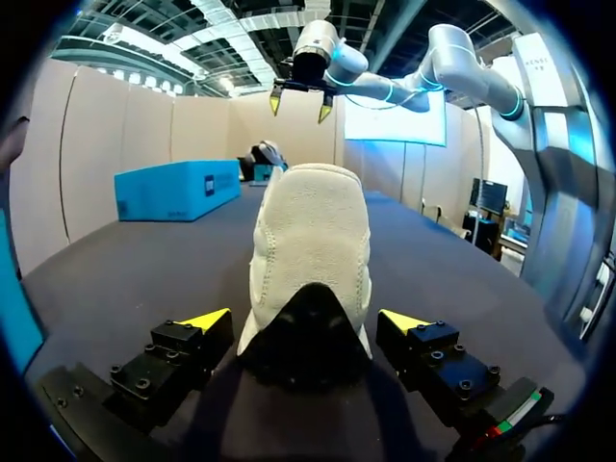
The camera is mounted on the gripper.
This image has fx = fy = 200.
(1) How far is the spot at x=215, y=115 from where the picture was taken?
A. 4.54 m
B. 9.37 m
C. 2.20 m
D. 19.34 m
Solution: C
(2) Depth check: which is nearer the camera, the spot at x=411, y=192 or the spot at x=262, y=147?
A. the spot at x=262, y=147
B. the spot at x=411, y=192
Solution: A
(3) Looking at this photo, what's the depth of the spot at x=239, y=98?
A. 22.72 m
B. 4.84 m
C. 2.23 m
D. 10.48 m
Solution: C
